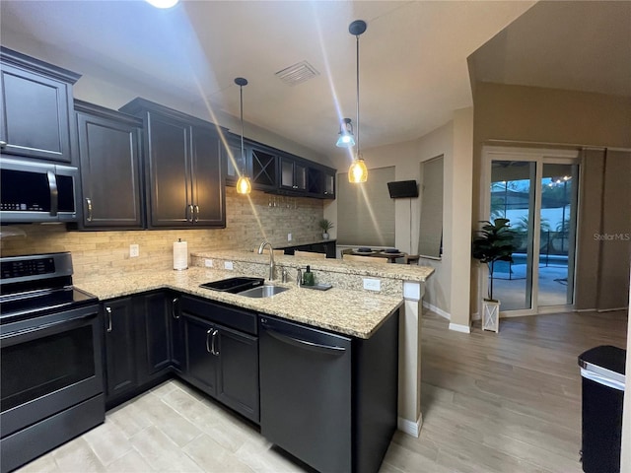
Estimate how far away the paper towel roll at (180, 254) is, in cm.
289.6
